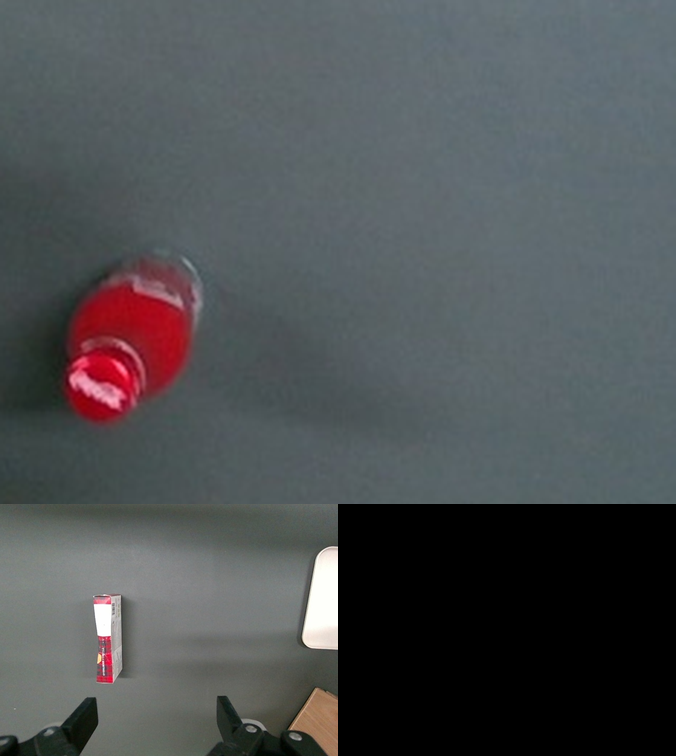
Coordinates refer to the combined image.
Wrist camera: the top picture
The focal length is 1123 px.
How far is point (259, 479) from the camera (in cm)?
61.7
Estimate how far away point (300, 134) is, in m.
0.59
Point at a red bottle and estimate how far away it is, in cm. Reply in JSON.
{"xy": [128, 343], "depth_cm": 45.0}
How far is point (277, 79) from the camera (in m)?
0.59
